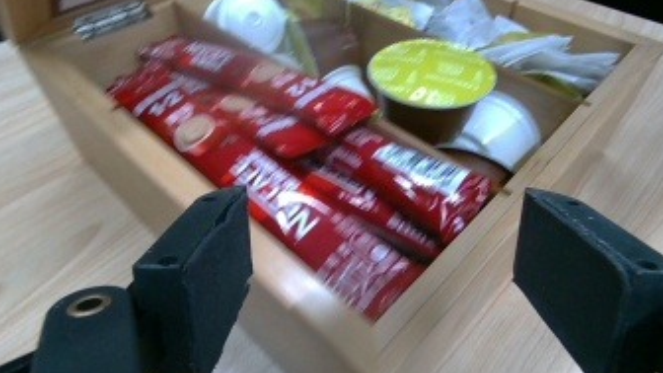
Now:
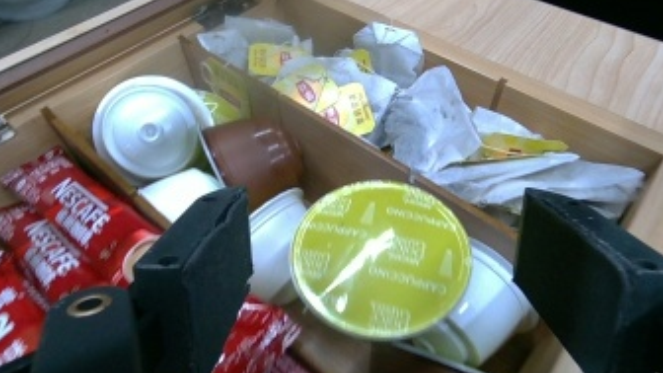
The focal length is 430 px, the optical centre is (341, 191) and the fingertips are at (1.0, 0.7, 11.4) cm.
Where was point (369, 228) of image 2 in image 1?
[424, 58]
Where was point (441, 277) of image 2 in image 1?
[473, 82]
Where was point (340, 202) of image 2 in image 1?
[401, 47]
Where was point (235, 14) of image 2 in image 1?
out of view
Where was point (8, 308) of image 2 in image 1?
[176, 90]
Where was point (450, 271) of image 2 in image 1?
[480, 80]
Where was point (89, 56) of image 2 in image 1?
out of view
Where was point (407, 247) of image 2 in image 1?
[451, 68]
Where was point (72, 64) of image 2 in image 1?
out of view
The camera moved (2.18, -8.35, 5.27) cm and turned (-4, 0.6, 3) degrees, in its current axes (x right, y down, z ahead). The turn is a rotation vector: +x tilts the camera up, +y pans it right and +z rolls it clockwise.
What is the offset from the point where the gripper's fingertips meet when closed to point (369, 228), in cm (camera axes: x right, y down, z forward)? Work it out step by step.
In image 1: (424, 58)
Lens distortion: small
Without the rotation = (424, 58) rotated by (4, -0.6, -3) degrees = (413, 20)
Shift in y = 20 − 228 = -208 px
Pixels from centre = 20 − 191 = -171 px
Depth = (focal length × move down − pixels from centre × move ahead) / shift = (430 × (-8.35) − (-171) × 5.27) / (-208) = (-3590.5 − (-901.17)) / (-208) = -2689.33 / (-208) = 12.9 cm
Right of the camera = (x − centre x) × depth / focal length = (369 − 341) × 12.9 / 430 = 0.8 cm
Down from the camera = (y − centre y) × depth / focal length = (228 − 191) × 12.9 / 430 = 1.1 cm
Offset = (right, down, depth) − fingertips = (0.8, 1.1, 12.9) − (1.0, 0.7, 11.4) = (-0.2, 0.4, 1.5) cm
Is that point where the fingertips would close? maybe
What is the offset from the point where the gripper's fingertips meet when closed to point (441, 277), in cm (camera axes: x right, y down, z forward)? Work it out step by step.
In image 1: (473, 82)
Lens distortion: small
Without the rotation = (473, 82) rotated by (4, -0.6, -3) degrees = (464, 43)
Shift in y = 43 − 277 = -234 px
Pixels from centre = 43 − 191 = -148 px
Depth = (focal length × move down − pixels from centre × move ahead) / shift = (430 × (-8.35) − (-148) × 5.27) / (-234) = (-3590.5 − (-779.96)) / (-234) = -2810.54 / (-234) = 12.0 cm
Right of the camera = (x − centre x) × depth / focal length = (441 − 341) × 12.0 / 430 = 2.8 cm
Down from the camera = (y − centre y) × depth / focal length = (277 − 191) × 12.0 / 430 = 2.4 cm
Offset = (right, down, depth) − fingertips = (2.8, 2.4, 12.0) − (1.0, 0.7, 11.4) = (1.8, 1.7, 0.6) cm
Is that point where the fingertips would close? maybe
